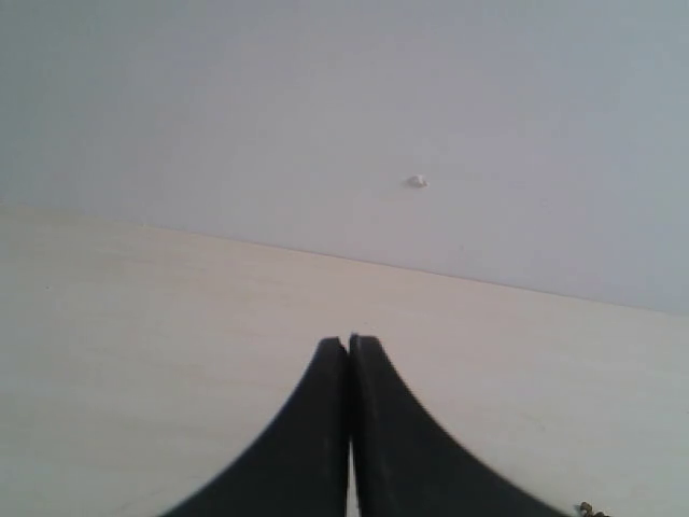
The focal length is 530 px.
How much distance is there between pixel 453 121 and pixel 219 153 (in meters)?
0.306

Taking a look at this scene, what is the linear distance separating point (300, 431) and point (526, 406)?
49.3 centimetres

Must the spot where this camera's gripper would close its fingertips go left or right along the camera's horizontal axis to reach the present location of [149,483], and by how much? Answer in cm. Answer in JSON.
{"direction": "left", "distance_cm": 13.0}

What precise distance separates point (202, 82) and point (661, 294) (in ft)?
2.352

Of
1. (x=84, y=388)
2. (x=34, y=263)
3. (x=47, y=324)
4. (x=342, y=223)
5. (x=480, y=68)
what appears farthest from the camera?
(x=342, y=223)

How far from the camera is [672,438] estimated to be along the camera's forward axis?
1.676 ft

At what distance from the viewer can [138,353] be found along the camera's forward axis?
47.8cm

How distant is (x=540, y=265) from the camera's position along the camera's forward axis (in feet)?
2.534

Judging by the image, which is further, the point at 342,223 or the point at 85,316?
the point at 342,223

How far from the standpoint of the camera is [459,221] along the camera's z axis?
740mm

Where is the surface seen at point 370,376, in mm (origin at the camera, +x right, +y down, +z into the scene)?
(5, 26, 96)

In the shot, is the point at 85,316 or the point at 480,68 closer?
the point at 85,316

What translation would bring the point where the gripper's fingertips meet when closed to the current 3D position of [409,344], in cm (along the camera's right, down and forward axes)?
(7.2, 8.8, 45.9)

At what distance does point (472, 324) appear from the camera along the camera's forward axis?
25.57 inches

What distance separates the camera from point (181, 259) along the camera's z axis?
0.663m

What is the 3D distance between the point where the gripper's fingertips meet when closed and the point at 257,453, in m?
0.048

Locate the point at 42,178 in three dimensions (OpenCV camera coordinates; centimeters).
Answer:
(-39.1, -7.3, 69.8)

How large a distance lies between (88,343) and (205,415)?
139 mm

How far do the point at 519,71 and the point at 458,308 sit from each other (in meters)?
0.305

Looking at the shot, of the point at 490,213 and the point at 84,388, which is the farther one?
the point at 490,213

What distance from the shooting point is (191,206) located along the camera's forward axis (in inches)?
28.31

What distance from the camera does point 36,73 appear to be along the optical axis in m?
0.642

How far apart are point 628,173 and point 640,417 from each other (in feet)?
1.086

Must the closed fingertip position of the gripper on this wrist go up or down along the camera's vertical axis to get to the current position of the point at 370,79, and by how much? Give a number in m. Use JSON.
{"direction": "up", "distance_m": 0.224}

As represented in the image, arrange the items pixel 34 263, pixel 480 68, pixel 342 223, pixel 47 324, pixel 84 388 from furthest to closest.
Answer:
pixel 342 223 > pixel 480 68 > pixel 34 263 > pixel 47 324 > pixel 84 388

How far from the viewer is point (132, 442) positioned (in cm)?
38.5

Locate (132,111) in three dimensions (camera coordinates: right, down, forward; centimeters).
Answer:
(-26.1, -15.3, 66.4)
